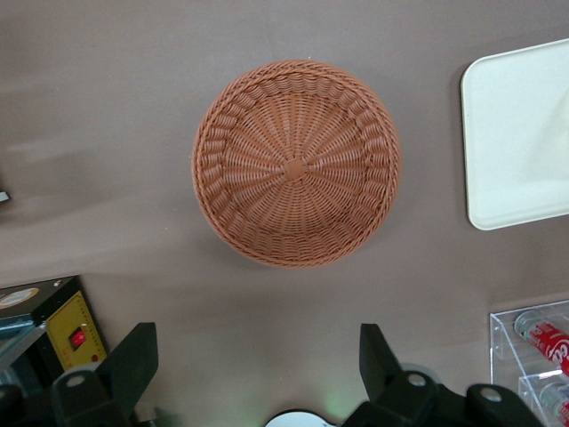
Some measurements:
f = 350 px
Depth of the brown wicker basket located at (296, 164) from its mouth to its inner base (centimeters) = 4.9 cm
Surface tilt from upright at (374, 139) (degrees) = 31 degrees
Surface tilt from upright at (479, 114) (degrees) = 89 degrees
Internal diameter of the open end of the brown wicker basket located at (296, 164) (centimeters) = 27.3 cm
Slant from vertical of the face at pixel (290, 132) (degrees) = 88 degrees
